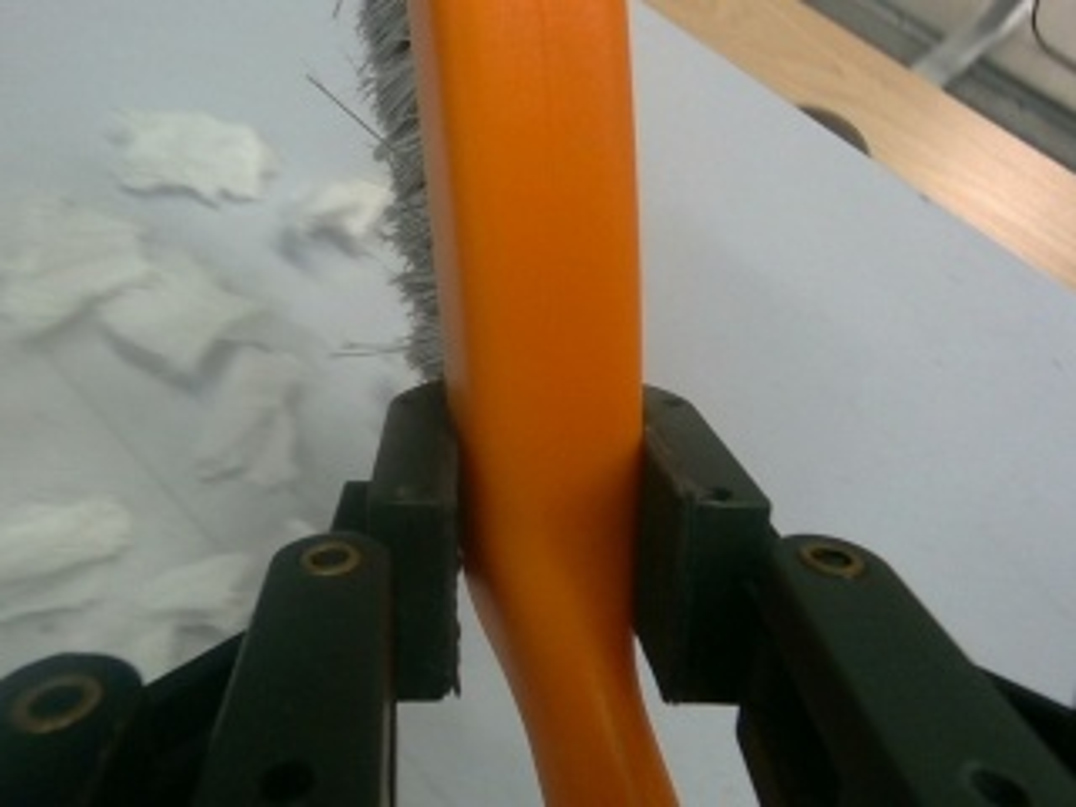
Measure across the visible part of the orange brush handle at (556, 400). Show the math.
Actual size ≈ 2.3 cm
Endpoints: (451, 408), (642, 394)
Size in the image = √((642 - 451)² + (408 - 394)²) = 192 px
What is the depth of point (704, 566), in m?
0.08
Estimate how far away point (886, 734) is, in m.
0.05
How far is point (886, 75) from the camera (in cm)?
36.2
